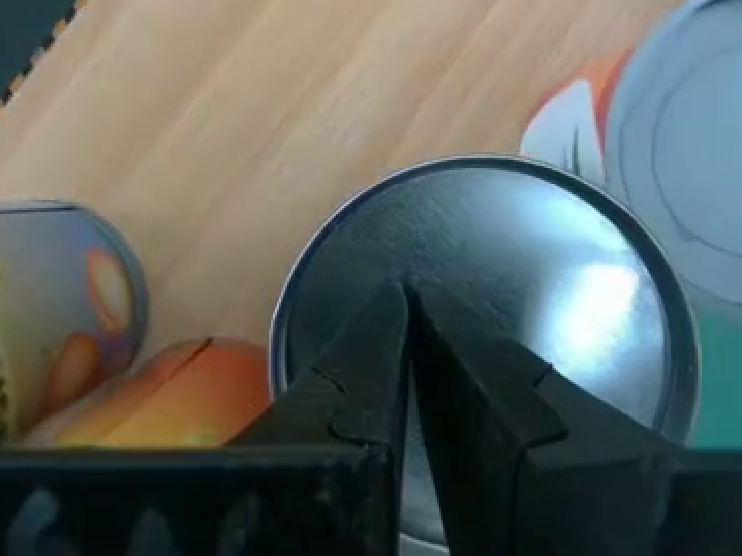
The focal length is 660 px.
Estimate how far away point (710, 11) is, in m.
0.114
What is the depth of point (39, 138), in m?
0.205
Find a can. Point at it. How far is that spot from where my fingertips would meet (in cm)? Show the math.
Where the fingertips would meet: pixel (412, 313), depth ≈ 11.0 cm
Can: pixel (488, 225), depth ≈ 12.2 cm
Forward = object depth - fingertip depth = 12.2 - 11.0 = 1.2 cm
Right of the fingertips ≈ 1.5 cm
Down from the fingertips ≈ -1.4 cm
Distance = √(forward² + right² + down²) = √(1.2² + 1.5² + (-1.4)²) = 2.4 cm
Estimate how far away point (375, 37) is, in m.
0.199
